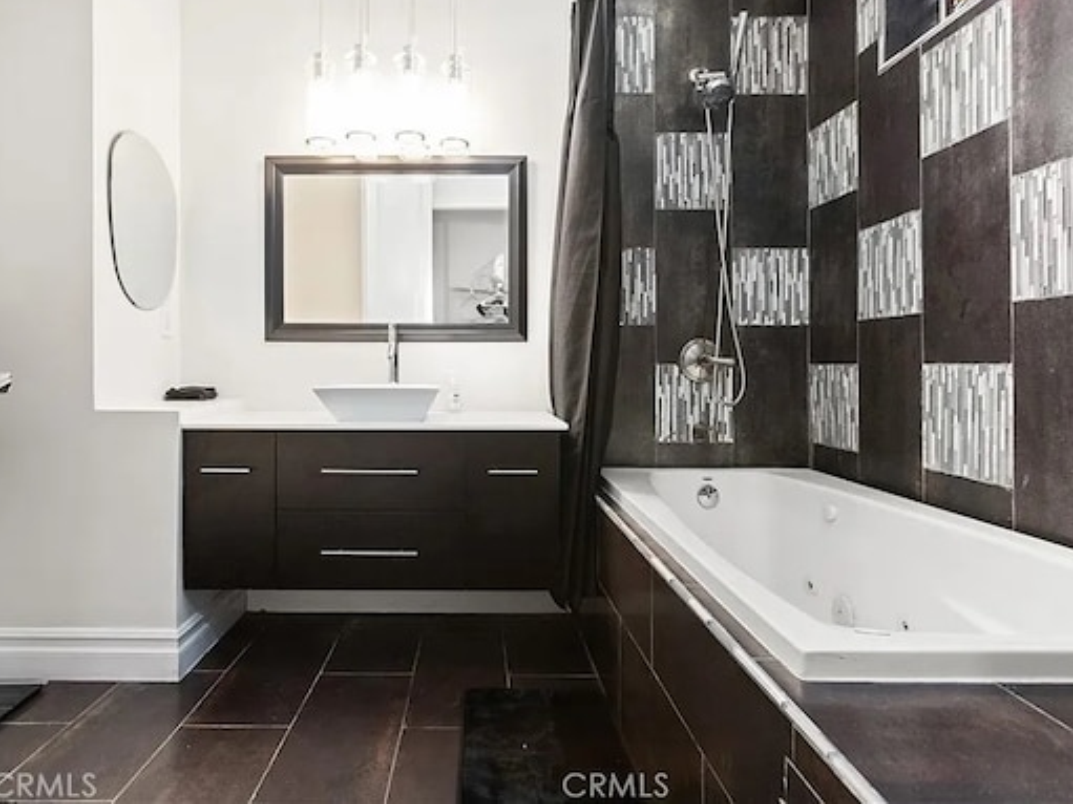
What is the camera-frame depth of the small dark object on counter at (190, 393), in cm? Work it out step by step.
Edges: (164, 393), (217, 392)
Physical span across the view ≈ 18.8 cm
Apparent span = sqrt((217 - 164)^2 + (393 - 392)^2) = 53 px
Focal length ≈ 780 px
Depth = focal length * physical span / apparent span = 780 * 18.8 / 53 = 276.7 cm
